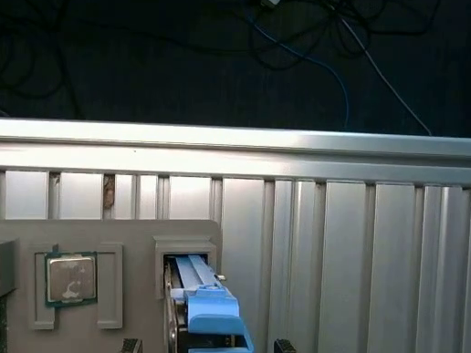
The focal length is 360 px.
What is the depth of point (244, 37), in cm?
107.9
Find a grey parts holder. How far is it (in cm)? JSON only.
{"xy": [57, 344], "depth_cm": 25.8}
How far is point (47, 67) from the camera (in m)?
1.06
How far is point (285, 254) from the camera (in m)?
0.27
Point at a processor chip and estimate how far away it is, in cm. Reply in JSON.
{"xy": [71, 273], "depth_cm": 24.9}
